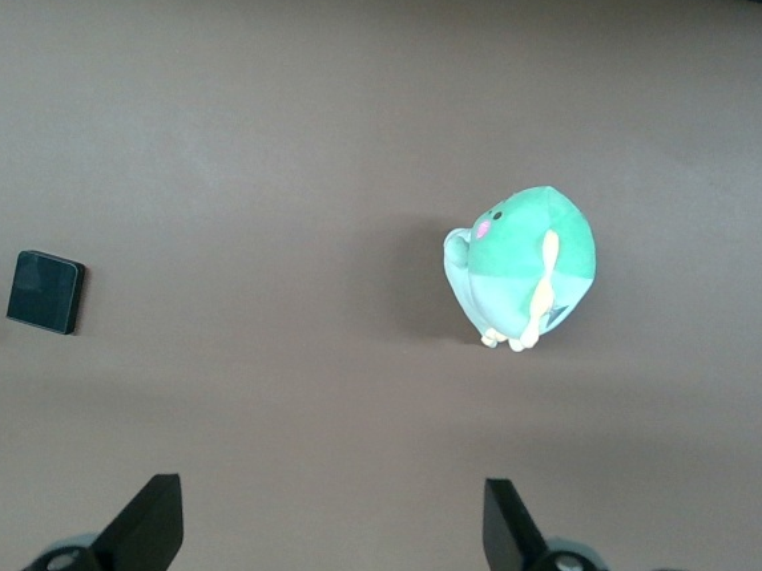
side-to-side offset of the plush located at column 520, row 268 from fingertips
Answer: Right: 12.9 cm.
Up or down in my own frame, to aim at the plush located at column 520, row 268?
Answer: Up.
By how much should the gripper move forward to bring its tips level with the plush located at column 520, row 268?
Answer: 24.4 cm.
